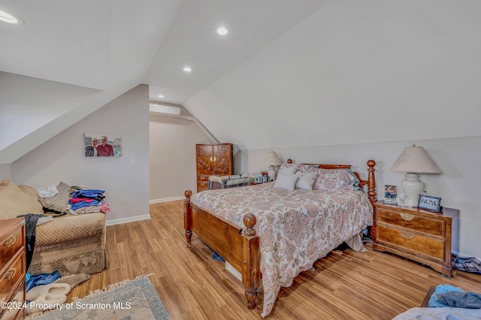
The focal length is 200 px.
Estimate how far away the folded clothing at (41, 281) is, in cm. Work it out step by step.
Endpoints: (25, 286), (60, 273)
Real size ~ 35.8 cm
Apparent size = sqrt((60 - 25)**2 + (286 - 273)**2) = 37 px
Depth = focal length * real size / apparent size = 200 * 35.8 / 37 = 193.5 cm
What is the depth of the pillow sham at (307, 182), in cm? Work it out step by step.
Endpoints: (296, 174), (317, 174)
Real size ~ 33.4 cm
Apparent size = 317 - 296 = 21 px
Depth = focal length * real size / apparent size = 200 * 33.4 / 21 = 318.1 cm
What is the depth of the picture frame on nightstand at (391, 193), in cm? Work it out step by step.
Endpoints: (391, 185), (390, 204)
Real size ~ 26.9 cm
Apparent size = sqrt((391 - 390)**2 + (204 - 185)**2) = 19 px
Depth = focal length * real size / apparent size = 200 * 26.9 / 19 = 283.2 cm
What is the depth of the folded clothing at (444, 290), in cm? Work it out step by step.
Endpoints: (451, 285), (429, 307)
Real size ~ 17.7 cm
Apparent size = sqrt((451 - 429)**2 + (307 - 285)**2) = 31 px
Depth = focal length * real size / apparent size = 200 * 17.7 / 31 = 114.2 cm
